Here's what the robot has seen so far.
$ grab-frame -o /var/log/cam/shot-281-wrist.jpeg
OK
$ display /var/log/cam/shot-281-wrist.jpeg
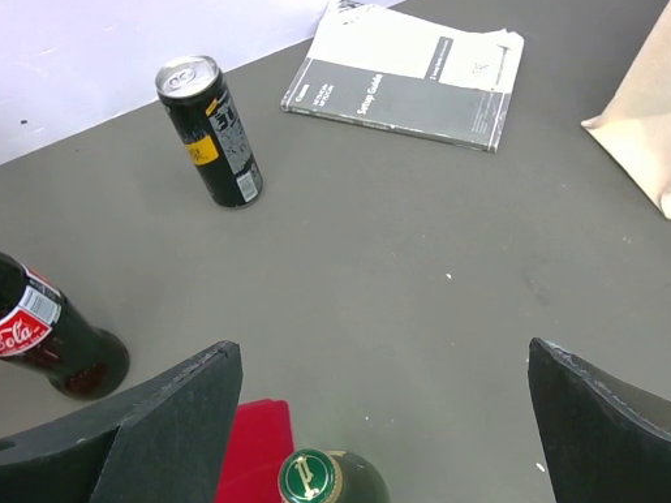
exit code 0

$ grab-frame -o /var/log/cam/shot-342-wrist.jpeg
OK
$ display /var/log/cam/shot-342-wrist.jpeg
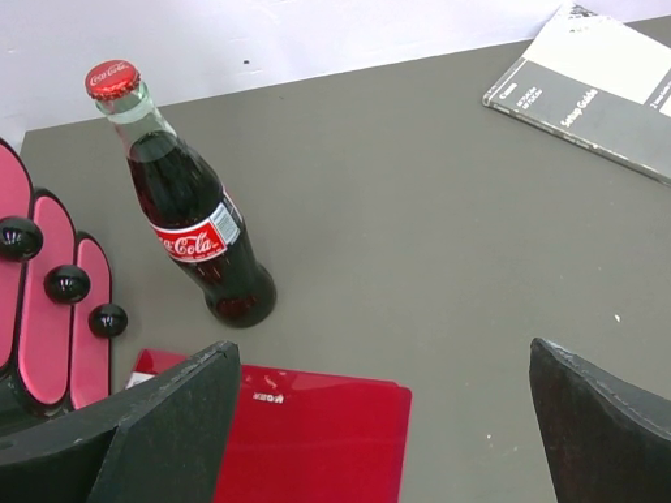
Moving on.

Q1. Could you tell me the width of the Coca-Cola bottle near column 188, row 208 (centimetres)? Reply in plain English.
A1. To grasp the Coca-Cola bottle near column 188, row 208, the gripper must open about 5.2 centimetres.

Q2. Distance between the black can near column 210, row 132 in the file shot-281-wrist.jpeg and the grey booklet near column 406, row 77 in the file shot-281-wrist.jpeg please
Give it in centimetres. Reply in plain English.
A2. The grey booklet near column 406, row 77 in the file shot-281-wrist.jpeg lies at a distance from the black can near column 210, row 132 in the file shot-281-wrist.jpeg of about 27.3 centimetres.

